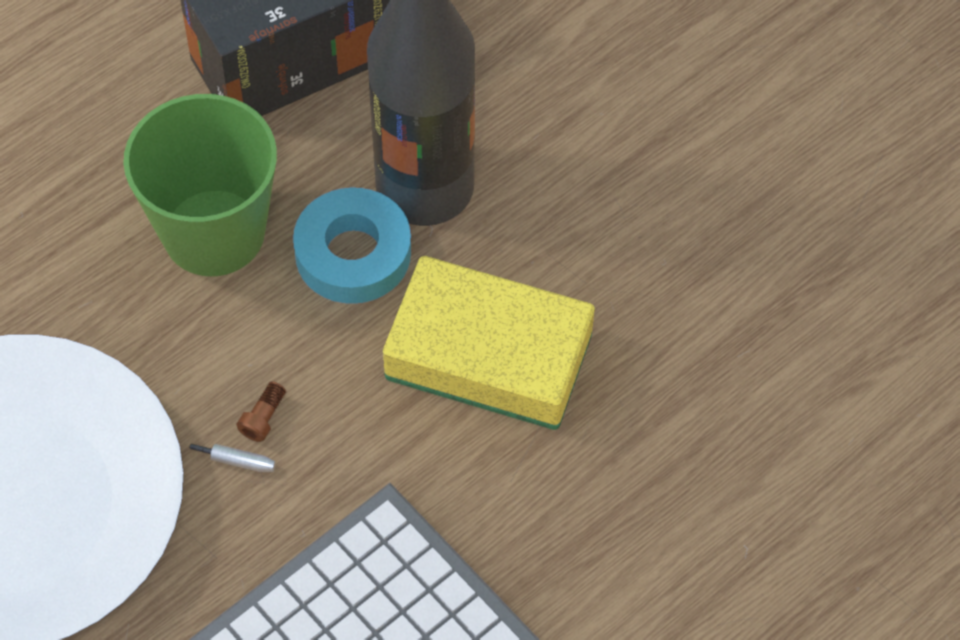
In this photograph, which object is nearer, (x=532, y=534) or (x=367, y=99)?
(x=532, y=534)

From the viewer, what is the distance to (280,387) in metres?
1.31

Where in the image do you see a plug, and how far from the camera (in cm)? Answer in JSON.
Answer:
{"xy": [237, 457], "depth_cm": 129.2}

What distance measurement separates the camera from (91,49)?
144.2cm

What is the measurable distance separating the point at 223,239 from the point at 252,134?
0.07 m

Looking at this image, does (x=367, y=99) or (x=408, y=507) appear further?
(x=367, y=99)

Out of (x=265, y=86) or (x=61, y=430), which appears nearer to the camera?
(x=61, y=430)

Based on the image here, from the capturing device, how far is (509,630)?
48.58 inches

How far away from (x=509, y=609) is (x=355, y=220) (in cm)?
26.4

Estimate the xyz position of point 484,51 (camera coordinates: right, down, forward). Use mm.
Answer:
(3, -168, 1443)

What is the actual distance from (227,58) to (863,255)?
395mm

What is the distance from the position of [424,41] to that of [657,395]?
250 mm

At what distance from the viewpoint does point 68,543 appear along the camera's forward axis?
127.2 cm

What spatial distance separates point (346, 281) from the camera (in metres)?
1.34

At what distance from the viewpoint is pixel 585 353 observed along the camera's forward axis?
1.33m

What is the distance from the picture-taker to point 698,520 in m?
1.28

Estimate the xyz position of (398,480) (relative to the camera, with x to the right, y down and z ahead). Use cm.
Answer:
(-4.6, 9.0, 129.6)

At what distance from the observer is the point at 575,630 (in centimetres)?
125.2
